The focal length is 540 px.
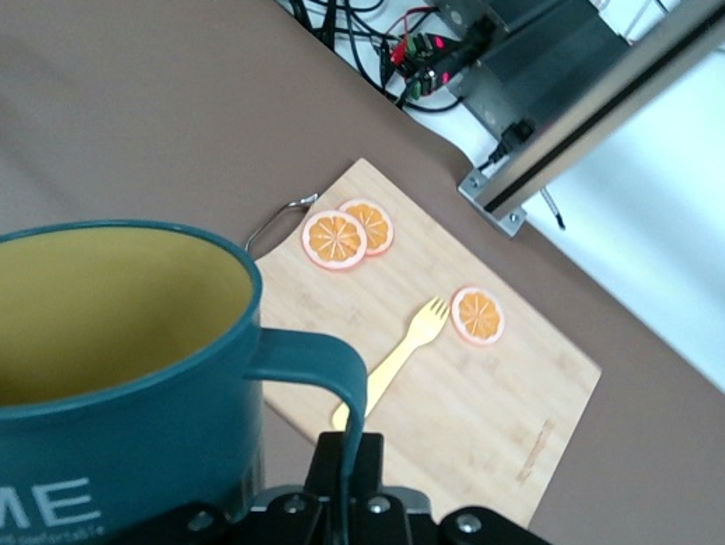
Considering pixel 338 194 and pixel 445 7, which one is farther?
pixel 445 7

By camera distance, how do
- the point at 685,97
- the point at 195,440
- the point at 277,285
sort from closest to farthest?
the point at 195,440, the point at 277,285, the point at 685,97

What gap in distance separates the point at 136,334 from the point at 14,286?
3.3cm

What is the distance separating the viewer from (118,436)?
9.6 cm

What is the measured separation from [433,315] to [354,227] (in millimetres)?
108

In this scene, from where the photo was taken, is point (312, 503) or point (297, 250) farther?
point (297, 250)

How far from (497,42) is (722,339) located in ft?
1.50

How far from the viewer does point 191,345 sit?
0.15 metres

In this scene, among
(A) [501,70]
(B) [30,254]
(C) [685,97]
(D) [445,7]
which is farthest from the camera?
(C) [685,97]

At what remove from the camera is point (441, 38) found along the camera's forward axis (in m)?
0.65

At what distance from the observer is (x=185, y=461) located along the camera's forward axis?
0.11 metres

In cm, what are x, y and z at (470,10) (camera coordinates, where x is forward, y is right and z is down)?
(65.1, 13.1, -31.5)

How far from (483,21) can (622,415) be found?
47.6cm

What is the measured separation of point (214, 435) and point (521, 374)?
44.3cm

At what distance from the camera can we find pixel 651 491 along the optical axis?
1.749ft

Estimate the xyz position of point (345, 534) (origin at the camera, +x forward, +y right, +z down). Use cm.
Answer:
(13.3, -0.4, 6.5)

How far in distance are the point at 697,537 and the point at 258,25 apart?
0.70 metres

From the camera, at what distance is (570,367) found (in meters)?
0.53

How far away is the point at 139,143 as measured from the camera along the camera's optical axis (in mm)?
488

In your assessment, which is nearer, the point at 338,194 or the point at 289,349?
the point at 289,349

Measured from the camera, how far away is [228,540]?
0.366 feet

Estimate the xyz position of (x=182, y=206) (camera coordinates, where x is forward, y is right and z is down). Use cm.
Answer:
(48.0, -15.7, -5.7)

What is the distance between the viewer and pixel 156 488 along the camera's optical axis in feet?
0.35
